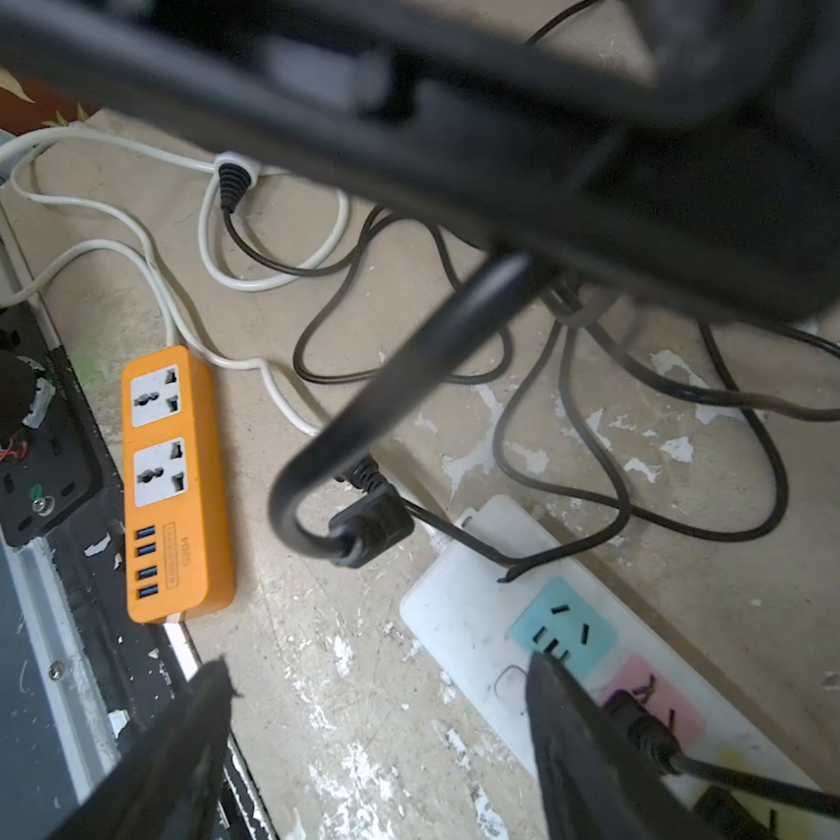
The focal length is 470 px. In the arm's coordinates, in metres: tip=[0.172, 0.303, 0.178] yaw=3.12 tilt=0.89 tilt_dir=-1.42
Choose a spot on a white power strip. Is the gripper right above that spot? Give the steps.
White power strip: at (470, 611)
Going straight down, the gripper lands at: (440, 659)
Offset right in the image ≈ 0.016 m
Offset up in the image ≈ 0.019 m
Image right, in the arm's axes = (cos(yaw), sin(yaw)) = (cos(3.12), sin(3.12)) = (-1.000, 0.022)
Image up, in the arm's axes = (-sin(yaw), cos(yaw)) = (-0.022, -1.000)
Move = offset right × image right + offset up × image up = 0.016 × (-1.000, 0.022) + 0.019 × (-0.022, -1.000) = (-0.016, -0.019) m
Goal = tip + move = (0.172, 0.303) + (-0.016, -0.019) = (0.156, 0.284) m
Length of the move = √((-0.016)² + (-0.019)²) = 0.025 m
Lined up (within 0.02 m)? 0.025 ≥ 0.02, so no
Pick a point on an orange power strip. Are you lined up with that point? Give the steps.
Orange power strip: at (172, 487)
Going straight down, the gripper lands at: (440, 659)
Offset right in the image ≈ -0.154 m
Offset up in the image ≈ 0.084 m
Image right, in the arm's axes = (cos(yaw), sin(yaw)) = (cos(3.12), sin(3.12)) = (-1.000, 0.022)
Image up, in the arm's axes = (-sin(yaw), cos(yaw)) = (-0.022, -1.000)
Move = offset right × image right + offset up × image up = -0.154 × (-1.000, 0.022) + 0.084 × (-0.022, -1.000) = (0.152, -0.087) m
Goal = tip + move = (0.172, 0.303) + (0.152, -0.087) = (0.324, 0.216) m
Length of the move = √(0.152² + (-0.087)²) = 0.175 m
Lined up (within 0.02 m)? 0.175 ≥ 0.02, so no
